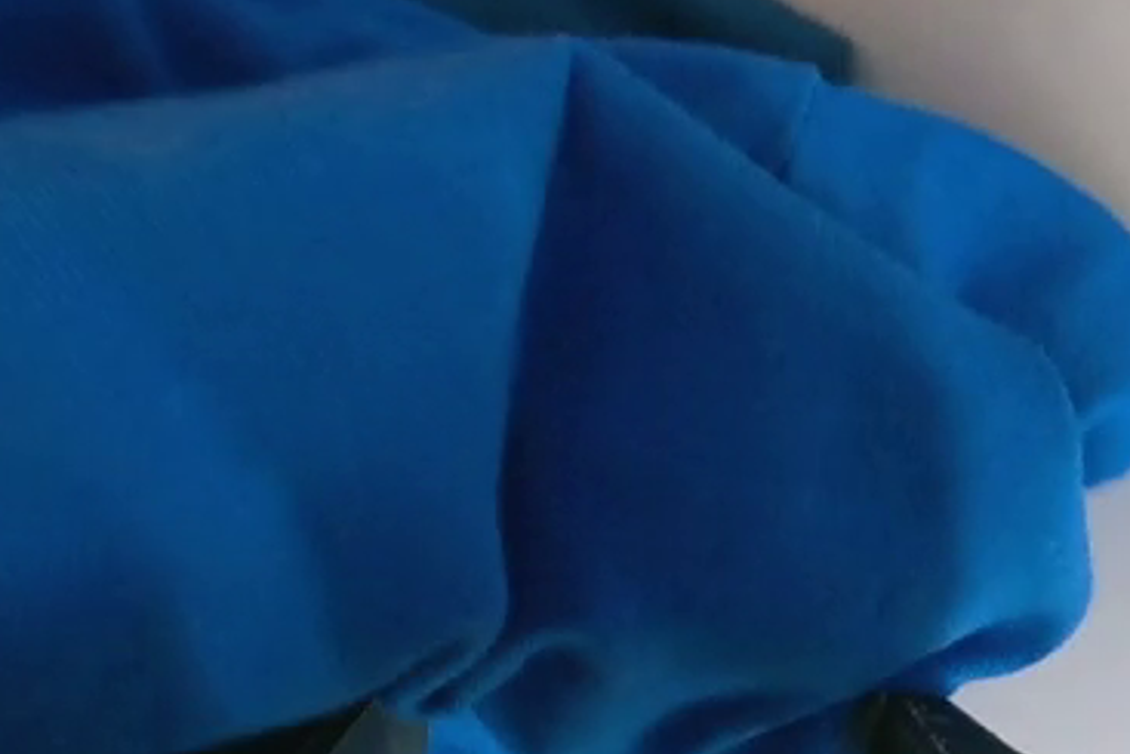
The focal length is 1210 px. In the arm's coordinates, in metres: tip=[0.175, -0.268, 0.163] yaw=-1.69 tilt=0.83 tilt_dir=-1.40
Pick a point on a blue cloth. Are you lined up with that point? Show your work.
Blue cloth: pixel (195, 346)
Going straight down, the gripper lands at: (625, 673)
Offset right in the image ≈ -0.039 m
Offset up in the image ≈ 0.058 m
Image right, in the arm's axes = (cos(yaw), sin(yaw)) = (cos(-1.69), sin(-1.69)) = (-0.119, -0.993)
Image up, in the arm's axes = (-sin(yaw), cos(yaw)) = (0.993, -0.119)
Move = offset right · image right + offset up · image up = -0.039 · (-0.119, -0.993) + 0.058 · (0.993, -0.119) = (0.062, 0.032) m
Target = tip + move = (0.175, -0.268) + (0.062, 0.032) = (0.237, -0.236) m
Distance to move = √(0.062² + 0.032²) = 0.070 m
Lined up (within 0.02 m)? 0.070 ≥ 0.02, so no
